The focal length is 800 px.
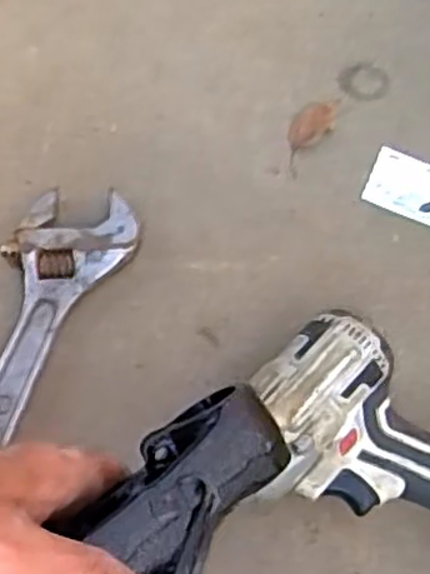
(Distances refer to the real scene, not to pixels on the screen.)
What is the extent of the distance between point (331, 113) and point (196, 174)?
11.2 centimetres

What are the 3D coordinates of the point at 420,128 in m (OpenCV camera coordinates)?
(0.151, -0.117, 0.613)

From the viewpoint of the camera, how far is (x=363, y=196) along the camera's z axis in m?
0.579

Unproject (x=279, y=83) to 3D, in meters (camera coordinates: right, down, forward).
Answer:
(0.047, -0.152, 0.616)

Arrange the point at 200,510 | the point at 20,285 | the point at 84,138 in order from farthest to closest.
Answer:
1. the point at 84,138
2. the point at 20,285
3. the point at 200,510

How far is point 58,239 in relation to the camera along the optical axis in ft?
1.714

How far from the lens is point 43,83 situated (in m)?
0.602

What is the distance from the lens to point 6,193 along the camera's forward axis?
0.554m

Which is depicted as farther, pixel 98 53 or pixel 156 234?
pixel 98 53

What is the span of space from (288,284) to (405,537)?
176mm

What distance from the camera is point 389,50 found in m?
0.638

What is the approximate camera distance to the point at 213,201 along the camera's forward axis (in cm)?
56.3

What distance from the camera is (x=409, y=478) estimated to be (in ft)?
1.451

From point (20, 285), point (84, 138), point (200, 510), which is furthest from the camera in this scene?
point (84, 138)

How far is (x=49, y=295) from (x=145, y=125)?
0.527 ft

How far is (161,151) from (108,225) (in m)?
0.085

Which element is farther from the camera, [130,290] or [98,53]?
[98,53]

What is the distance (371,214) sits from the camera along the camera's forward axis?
0.574m

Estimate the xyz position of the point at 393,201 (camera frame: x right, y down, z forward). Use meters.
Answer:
(0.126, -0.060, 0.583)

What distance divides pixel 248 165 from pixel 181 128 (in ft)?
0.193

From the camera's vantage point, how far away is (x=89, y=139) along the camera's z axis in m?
0.583

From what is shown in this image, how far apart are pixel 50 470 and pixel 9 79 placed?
400mm
